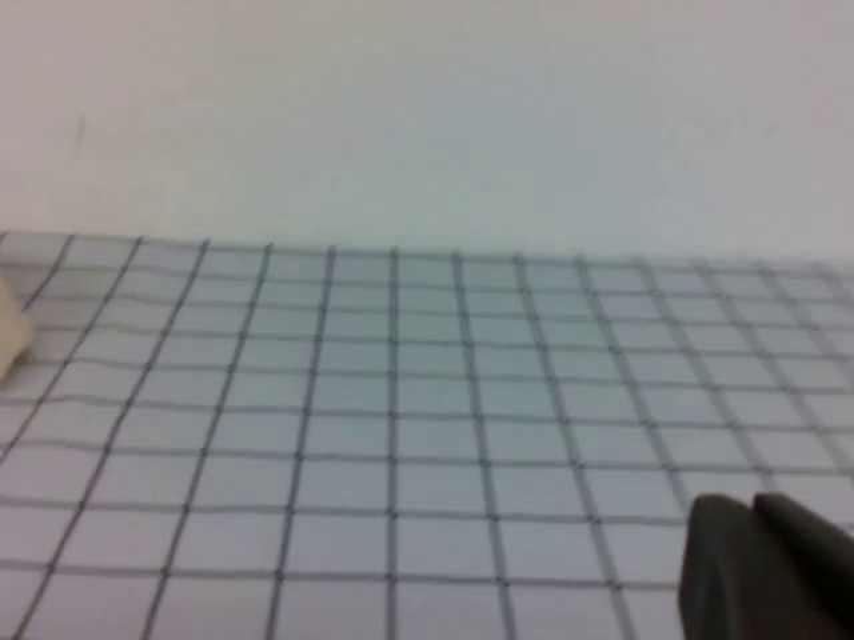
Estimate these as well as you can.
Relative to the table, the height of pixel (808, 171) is 3.1 inches.
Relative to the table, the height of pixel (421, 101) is 4.6 inches.
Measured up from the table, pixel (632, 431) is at 0.0 inches.
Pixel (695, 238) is 0.8 inches above the table.
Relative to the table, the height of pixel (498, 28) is 6.7 inches.
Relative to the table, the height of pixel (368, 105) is 4.4 inches.
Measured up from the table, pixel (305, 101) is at 4.4 inches.
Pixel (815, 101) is 5.2 inches above the table.
